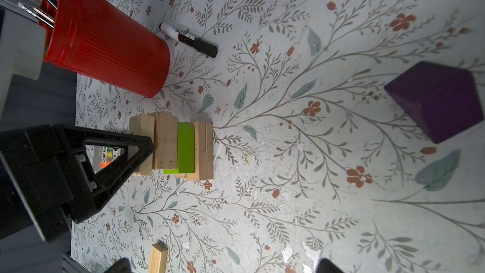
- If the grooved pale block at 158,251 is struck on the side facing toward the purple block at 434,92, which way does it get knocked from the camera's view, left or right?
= left
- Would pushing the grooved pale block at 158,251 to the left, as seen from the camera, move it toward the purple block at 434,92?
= no
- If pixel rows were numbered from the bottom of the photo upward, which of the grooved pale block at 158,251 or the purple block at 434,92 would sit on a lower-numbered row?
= the grooved pale block
